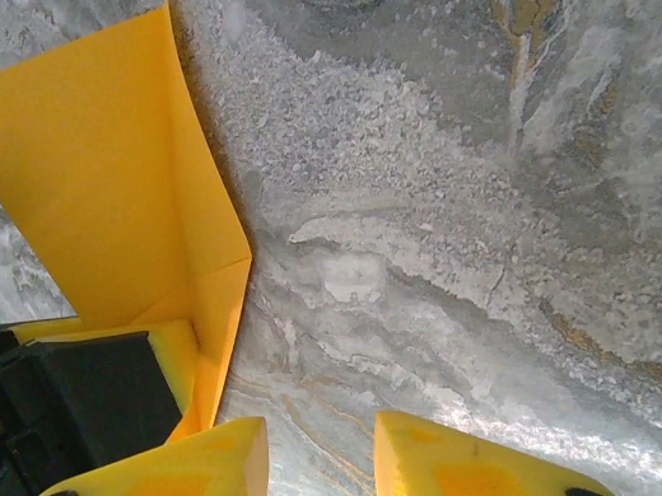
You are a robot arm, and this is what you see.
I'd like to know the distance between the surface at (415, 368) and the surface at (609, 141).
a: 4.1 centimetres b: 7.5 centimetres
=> b
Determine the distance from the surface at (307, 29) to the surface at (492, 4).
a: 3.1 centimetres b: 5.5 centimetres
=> b
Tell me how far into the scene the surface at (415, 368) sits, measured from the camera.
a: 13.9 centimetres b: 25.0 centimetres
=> a
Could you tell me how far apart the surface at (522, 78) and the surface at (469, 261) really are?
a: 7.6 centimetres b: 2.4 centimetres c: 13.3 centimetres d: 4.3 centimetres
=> d
